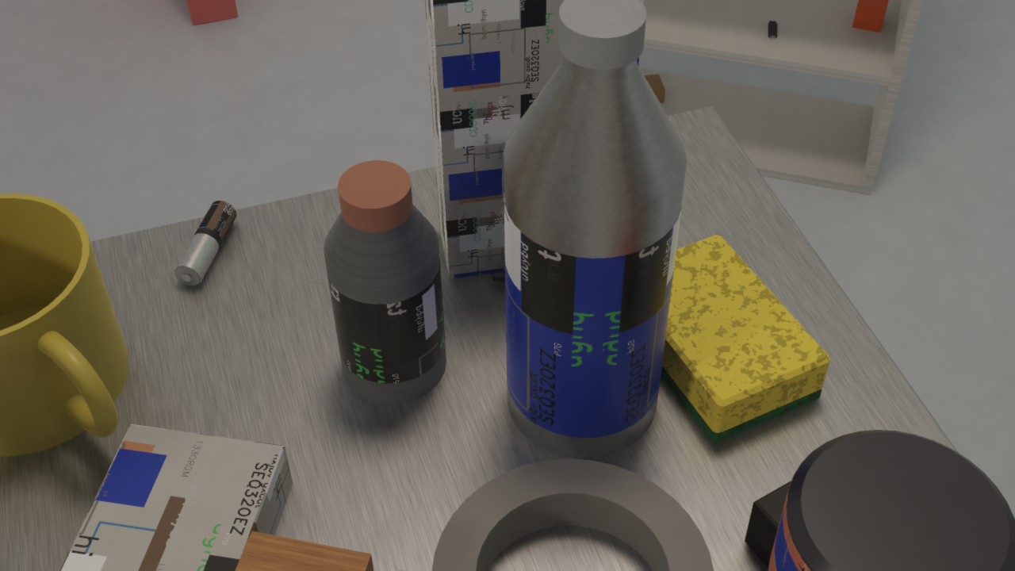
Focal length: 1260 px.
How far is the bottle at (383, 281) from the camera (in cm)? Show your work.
Physical size ≈ 4.8 cm
Edge pixels: (329, 287), (440, 276)
Apparent size = √((440 - 329)² + (287 - 276)²) = 112 px
Distance from the camera = focal length · physical size / apparent size = 1260 · 4.8 / 112 = 54.0 cm
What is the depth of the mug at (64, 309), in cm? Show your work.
Physical size ≈ 10.6 cm
Edge pixels: (64, 206), (64, 442)
Apparent size = 442 - 206 = 236 px
Distance from the camera = focal length · physical size / apparent size = 1260 · 10.6 / 236 = 56.6 cm
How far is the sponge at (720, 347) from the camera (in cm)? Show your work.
Physical size ≈ 6.5 cm
Edge pixels: (673, 391), (776, 297)
Apparent size = √((776 - 673)² + (391 - 297)²) = 139 px
Distance from the camera = focal length · physical size / apparent size = 1260 · 6.5 / 139 = 58.9 cm
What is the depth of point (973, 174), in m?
2.122
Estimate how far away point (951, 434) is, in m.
1.745
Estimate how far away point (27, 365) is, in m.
0.528
